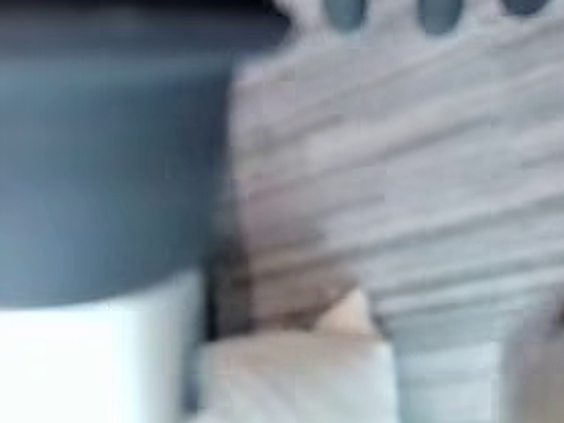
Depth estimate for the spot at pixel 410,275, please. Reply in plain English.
The estimated depth of the spot at pixel 410,275 from the camera is 22.3 inches.
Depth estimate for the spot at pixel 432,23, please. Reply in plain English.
The estimated depth of the spot at pixel 432,23 from the camera is 6.3 inches.
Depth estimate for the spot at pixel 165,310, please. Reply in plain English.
The estimated depth of the spot at pixel 165,310 from the camera is 3.1 inches.
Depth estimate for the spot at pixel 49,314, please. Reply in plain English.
The estimated depth of the spot at pixel 49,314 from the camera is 3.1 inches.
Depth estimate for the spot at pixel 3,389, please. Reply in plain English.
The estimated depth of the spot at pixel 3,389 from the camera is 3.5 inches.
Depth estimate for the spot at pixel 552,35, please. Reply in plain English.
The estimated depth of the spot at pixel 552,35 from the camera is 19.7 inches.
